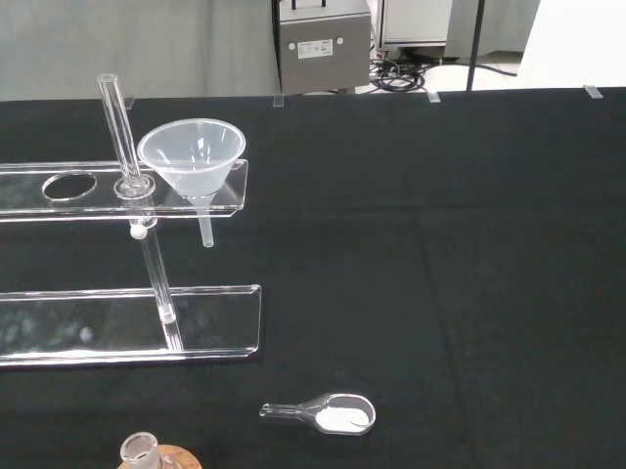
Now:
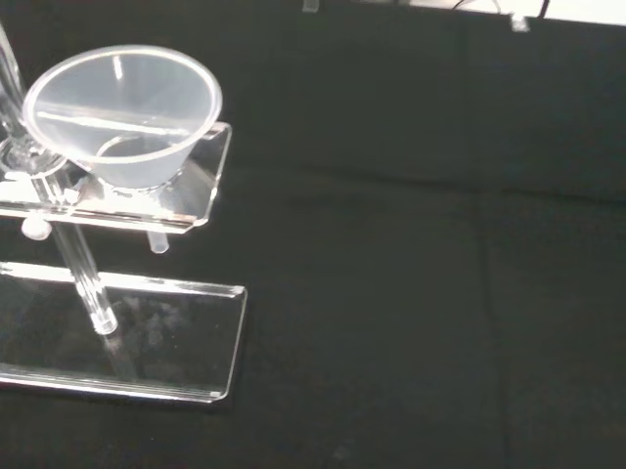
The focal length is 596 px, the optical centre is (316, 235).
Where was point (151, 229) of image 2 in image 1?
[205, 216]
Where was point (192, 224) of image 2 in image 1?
[234, 210]
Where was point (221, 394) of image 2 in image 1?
[254, 348]
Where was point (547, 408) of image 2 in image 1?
[475, 332]
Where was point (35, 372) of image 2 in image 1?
[124, 352]
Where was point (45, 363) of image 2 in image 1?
[129, 346]
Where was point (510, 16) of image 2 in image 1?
[426, 93]
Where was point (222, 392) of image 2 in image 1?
[254, 347]
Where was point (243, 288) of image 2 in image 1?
[258, 286]
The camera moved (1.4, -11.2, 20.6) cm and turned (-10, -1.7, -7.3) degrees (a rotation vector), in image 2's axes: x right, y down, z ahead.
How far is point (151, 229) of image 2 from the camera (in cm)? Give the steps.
In image 1: (205, 216)
Lens distortion: small
Without the rotation = (205, 216) rotated by (10, 1.7, 7.3) degrees = (231, 98)
Disparity in y = 98 − 229 = -131 px
Pixels from centre = 98 − 235 = -137 px
Depth = (focal length × move down − pixels from centre × move ahead) / disparity = (596 × (-11.2) − (-137) × 20.6) / (-131) = (-6675.2 − (-2822.2)) / (-131) = -3853 / (-131) = 29.4 cm
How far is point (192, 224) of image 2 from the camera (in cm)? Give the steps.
In image 1: (234, 210)
Lens distortion: small
Without the rotation = (234, 210) rotated by (10, 1.7, 7.3) degrees = (261, 95)
Disparity in y = 95 − 224 = -129 px
Pixels from centre = 95 − 235 = -140 px
Depth = (focal length × move down − pixels from centre × move ahead) / disparity = (596 × (-11.2) − (-140) × 20.6) / (-129) = (-6675.2 − (-2884)) / (-129) = -3791.2 / (-129) = 29.4 cm
